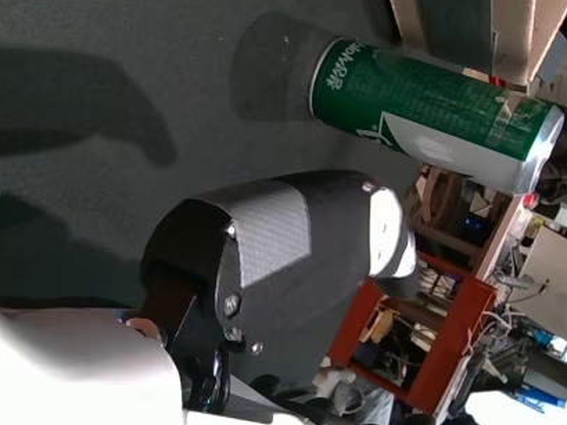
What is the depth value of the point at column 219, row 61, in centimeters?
23.5 centimeters.
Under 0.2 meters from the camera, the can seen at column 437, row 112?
No.
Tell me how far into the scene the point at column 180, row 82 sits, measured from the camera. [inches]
8.7 inches.
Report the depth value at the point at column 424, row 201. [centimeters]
238.6 centimeters.
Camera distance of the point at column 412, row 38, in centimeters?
36.8 centimeters.
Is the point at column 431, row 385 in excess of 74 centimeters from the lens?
Yes.
